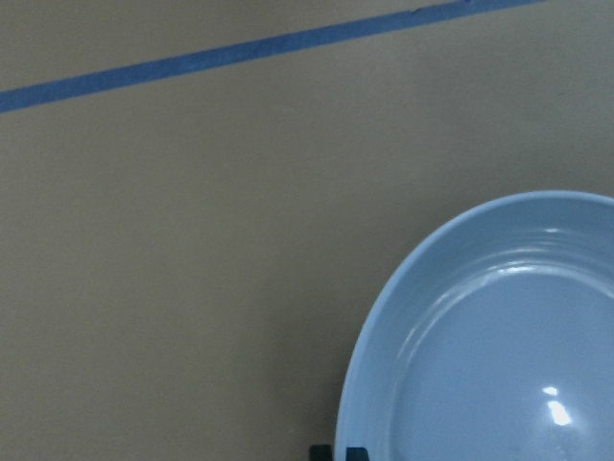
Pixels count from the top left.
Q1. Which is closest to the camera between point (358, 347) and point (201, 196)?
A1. Pretty sure it's point (358, 347).

